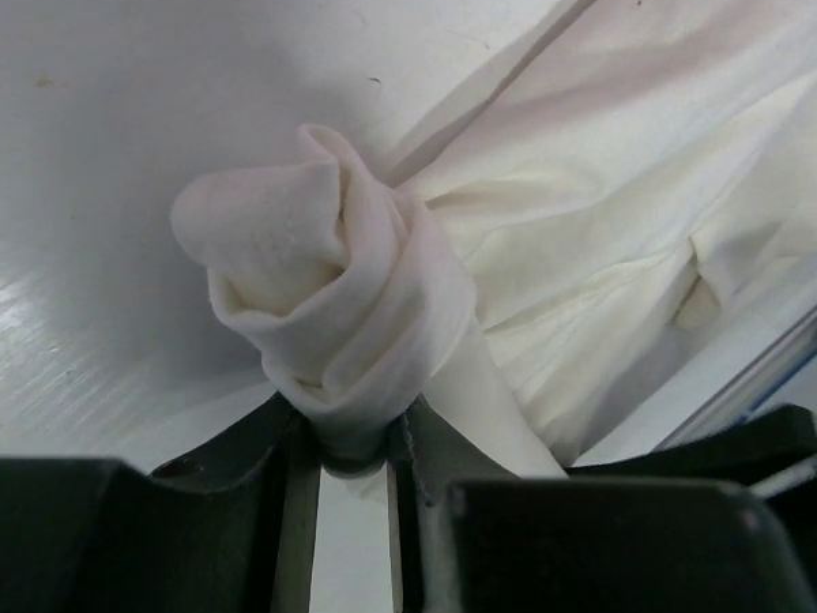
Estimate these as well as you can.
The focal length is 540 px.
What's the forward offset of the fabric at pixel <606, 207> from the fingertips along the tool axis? 2.1 inches or so.
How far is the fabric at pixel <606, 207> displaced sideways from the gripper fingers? Roughly 3.1 inches to the right for the fabric at pixel <606, 207>.
